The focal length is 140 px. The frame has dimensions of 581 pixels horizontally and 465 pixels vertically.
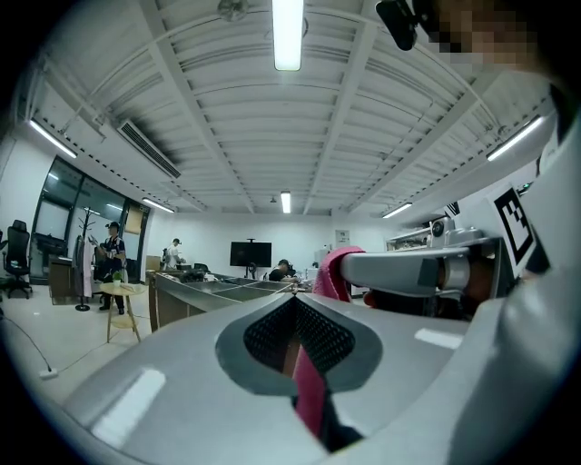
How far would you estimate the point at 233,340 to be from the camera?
0.158 feet

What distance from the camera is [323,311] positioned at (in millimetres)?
76

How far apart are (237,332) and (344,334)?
0.177ft

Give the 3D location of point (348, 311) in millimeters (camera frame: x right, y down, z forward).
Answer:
(32, 55, 72)

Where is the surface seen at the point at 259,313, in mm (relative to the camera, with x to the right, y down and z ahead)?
(-22, 55, 71)

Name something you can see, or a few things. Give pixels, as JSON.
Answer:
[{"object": "cloth", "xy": [310, 391]}]

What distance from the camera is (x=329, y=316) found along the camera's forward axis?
0.229 feet

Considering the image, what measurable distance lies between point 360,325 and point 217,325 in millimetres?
74

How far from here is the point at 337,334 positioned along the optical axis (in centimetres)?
6.1

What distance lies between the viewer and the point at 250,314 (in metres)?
0.068

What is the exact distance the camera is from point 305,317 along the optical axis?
0.295ft

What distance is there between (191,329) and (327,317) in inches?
2.92

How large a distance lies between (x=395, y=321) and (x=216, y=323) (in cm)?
9.3

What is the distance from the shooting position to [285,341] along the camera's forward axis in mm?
86

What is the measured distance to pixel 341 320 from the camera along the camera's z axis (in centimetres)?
6.4
